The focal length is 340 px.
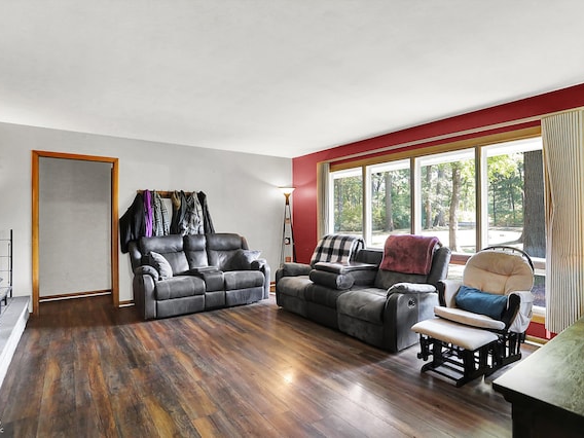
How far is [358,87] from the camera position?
10.7 feet

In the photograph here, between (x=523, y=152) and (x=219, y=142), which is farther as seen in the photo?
(x=219, y=142)

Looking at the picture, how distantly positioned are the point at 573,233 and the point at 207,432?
3489 mm

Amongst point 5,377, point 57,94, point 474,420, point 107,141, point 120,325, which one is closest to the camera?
point 474,420

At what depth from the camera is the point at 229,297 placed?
498cm

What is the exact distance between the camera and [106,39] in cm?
239

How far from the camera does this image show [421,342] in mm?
2868

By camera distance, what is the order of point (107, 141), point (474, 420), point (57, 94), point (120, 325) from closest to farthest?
1. point (474, 420)
2. point (57, 94)
3. point (120, 325)
4. point (107, 141)

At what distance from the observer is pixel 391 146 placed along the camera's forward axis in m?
4.92

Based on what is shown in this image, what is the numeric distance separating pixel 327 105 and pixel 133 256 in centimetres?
351

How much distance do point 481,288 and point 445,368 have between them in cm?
79

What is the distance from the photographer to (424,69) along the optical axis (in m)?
2.83

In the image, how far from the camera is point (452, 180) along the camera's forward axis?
14.0 ft

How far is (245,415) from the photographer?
2.23m

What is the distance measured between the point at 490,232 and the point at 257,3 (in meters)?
3.48

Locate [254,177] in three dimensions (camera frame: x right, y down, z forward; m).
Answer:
(-0.72, -0.80, 6.56)

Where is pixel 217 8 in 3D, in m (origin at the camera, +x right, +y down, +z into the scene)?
(-0.44, -1.24, 2.02)

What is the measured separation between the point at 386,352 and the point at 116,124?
4320 millimetres

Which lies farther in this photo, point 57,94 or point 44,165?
point 44,165

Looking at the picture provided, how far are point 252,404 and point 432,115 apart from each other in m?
3.66

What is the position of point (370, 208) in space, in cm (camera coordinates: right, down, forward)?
(128, -18, 549)

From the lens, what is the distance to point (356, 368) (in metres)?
2.90
